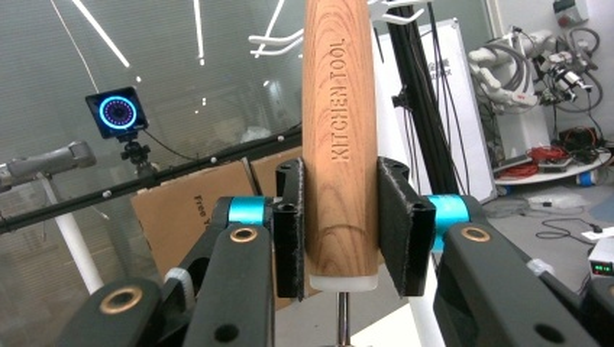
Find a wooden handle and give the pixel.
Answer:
[341, 138]

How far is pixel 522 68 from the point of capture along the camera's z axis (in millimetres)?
2450

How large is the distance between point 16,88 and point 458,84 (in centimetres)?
295.6

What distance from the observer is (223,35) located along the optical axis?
228.6 cm

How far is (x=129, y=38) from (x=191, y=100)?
0.555m

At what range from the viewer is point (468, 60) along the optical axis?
8.008 ft

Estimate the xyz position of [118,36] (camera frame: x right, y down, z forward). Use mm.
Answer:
(-1259, -911, 2085)

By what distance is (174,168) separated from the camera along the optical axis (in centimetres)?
104.4

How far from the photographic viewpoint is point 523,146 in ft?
8.550

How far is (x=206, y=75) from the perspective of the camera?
2.280 m

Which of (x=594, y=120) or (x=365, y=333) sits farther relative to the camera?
(x=594, y=120)

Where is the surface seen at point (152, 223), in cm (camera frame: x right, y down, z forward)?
(-83.7, 27.4, 170.5)

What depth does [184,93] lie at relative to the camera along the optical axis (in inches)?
88.48

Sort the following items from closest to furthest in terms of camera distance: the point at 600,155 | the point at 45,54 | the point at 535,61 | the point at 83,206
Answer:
the point at 83,206
the point at 45,54
the point at 600,155
the point at 535,61

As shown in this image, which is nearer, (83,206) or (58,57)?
(83,206)

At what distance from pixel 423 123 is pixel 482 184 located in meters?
1.523

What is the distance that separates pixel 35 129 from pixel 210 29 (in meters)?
1.305

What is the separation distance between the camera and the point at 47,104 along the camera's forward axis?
6.515 ft
